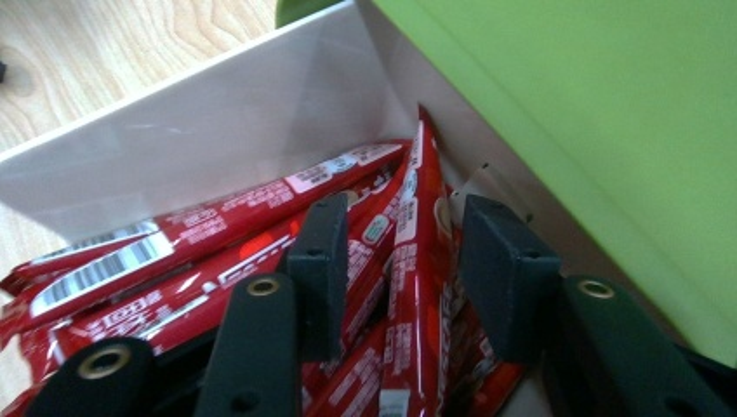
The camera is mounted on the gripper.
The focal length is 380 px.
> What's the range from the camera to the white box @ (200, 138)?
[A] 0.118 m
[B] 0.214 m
[A]
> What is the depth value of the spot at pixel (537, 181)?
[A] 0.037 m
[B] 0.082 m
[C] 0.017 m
[B]
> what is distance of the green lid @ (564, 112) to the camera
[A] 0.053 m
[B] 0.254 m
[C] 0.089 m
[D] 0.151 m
[C]
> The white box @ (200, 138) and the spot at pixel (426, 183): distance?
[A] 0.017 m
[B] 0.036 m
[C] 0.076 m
[C]
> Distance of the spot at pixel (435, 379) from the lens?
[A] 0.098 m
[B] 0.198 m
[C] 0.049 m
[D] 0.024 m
[A]
